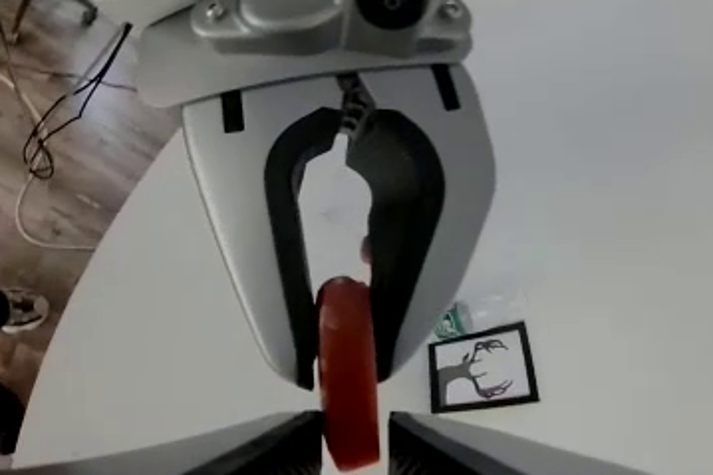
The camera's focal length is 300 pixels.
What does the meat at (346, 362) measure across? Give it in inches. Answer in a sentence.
The estimated width of the meat at (346, 362) is 0.7 inches.
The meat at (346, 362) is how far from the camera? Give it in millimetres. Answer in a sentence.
From where the picture was taken, the meat at (346, 362) is about 84 millimetres away.
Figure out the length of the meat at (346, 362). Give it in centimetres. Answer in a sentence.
The actual length of the meat at (346, 362) is close to 5.8 centimetres.
